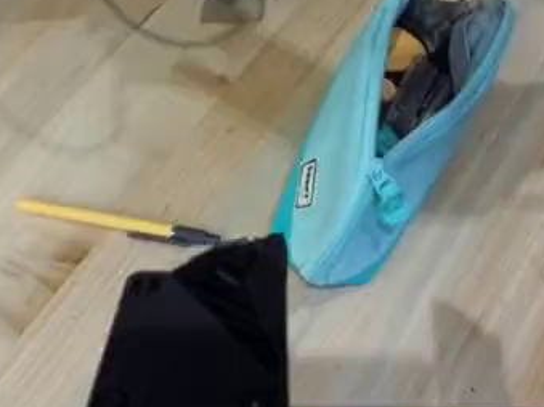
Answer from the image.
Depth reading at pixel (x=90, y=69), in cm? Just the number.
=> 46
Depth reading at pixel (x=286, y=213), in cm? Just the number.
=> 40
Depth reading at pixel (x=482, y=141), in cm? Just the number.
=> 44
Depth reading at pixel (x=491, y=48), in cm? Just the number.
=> 37
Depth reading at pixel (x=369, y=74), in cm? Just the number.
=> 34
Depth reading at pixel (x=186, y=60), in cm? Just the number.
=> 46
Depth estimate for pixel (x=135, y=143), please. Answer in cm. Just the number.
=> 44
